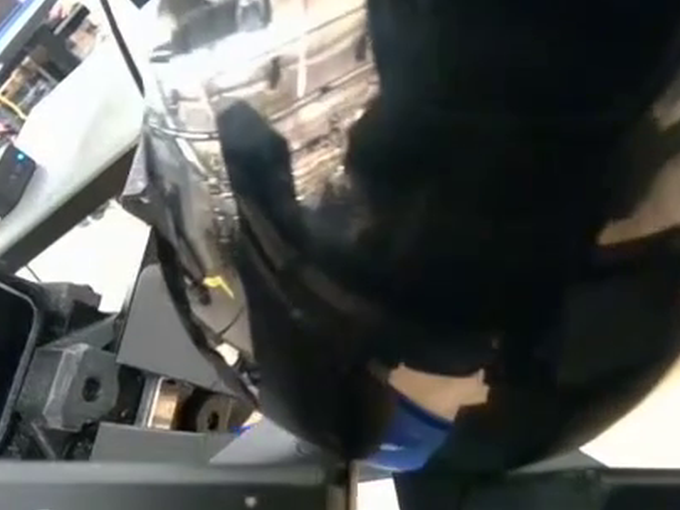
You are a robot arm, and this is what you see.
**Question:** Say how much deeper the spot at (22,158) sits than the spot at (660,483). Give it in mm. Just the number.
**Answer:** 855

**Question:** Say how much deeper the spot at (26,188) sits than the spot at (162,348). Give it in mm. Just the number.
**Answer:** 718

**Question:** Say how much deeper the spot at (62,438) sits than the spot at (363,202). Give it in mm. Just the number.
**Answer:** 94

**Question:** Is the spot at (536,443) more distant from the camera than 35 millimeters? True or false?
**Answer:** True.

